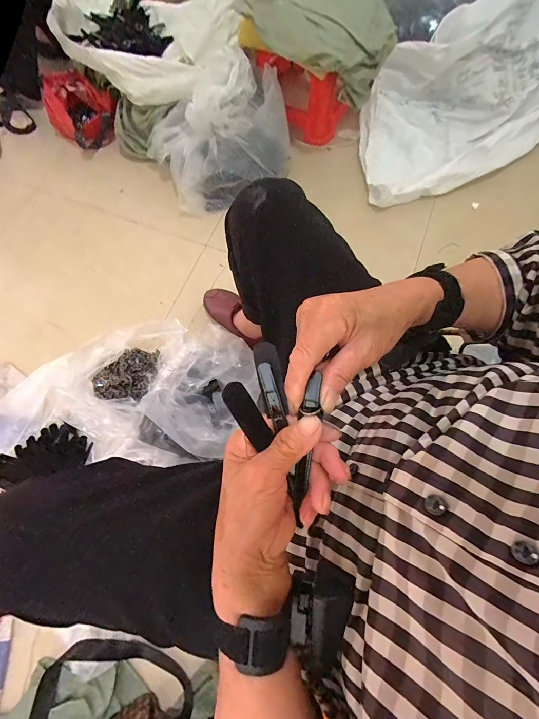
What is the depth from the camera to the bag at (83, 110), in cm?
100.6
